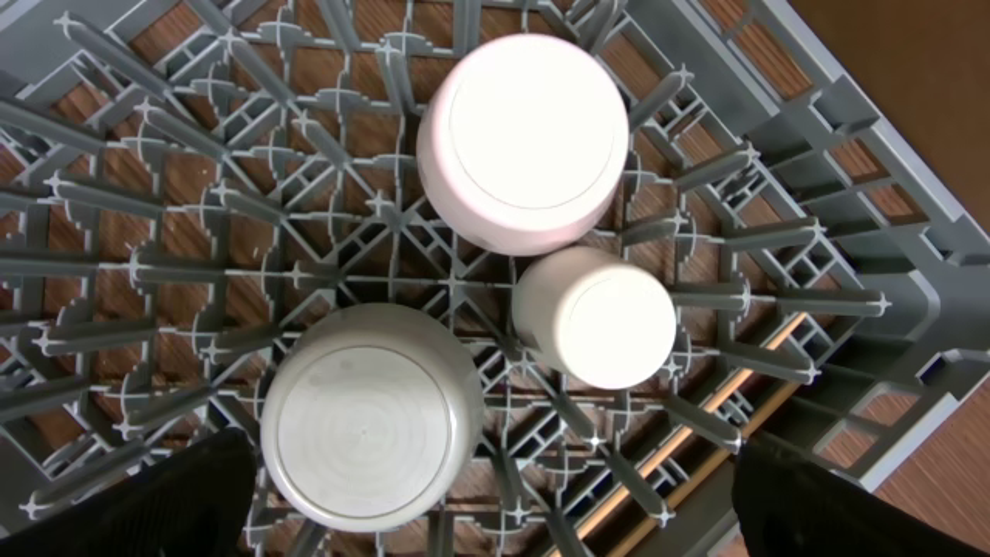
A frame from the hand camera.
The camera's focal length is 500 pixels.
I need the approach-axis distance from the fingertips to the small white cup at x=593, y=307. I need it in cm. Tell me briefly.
The small white cup at x=593, y=307 is 12.4 centimetres ahead.
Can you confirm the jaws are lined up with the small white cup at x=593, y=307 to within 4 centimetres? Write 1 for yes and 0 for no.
0
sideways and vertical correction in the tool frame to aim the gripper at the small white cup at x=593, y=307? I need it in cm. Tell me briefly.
It's 4.3 centimetres right and 3.7 centimetres down.
